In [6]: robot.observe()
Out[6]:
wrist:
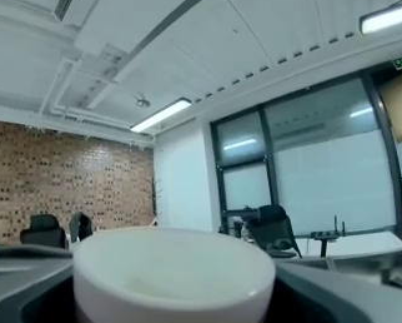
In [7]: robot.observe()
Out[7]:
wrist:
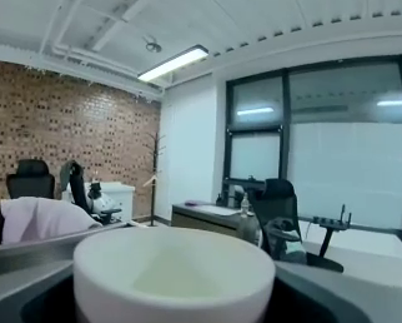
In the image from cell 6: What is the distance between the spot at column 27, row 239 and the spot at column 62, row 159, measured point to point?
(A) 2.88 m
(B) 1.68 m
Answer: B
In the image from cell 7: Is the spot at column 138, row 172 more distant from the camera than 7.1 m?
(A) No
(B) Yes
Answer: A
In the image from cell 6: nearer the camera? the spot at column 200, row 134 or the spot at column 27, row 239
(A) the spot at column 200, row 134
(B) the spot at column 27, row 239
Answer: B
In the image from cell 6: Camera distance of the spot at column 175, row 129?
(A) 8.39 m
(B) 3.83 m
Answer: B
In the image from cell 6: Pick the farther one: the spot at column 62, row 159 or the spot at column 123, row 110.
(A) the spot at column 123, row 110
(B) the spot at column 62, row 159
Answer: A
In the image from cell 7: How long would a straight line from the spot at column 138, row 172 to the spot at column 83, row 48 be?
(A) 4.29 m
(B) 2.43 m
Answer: B
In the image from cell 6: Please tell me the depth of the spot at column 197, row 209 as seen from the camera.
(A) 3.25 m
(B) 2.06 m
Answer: A
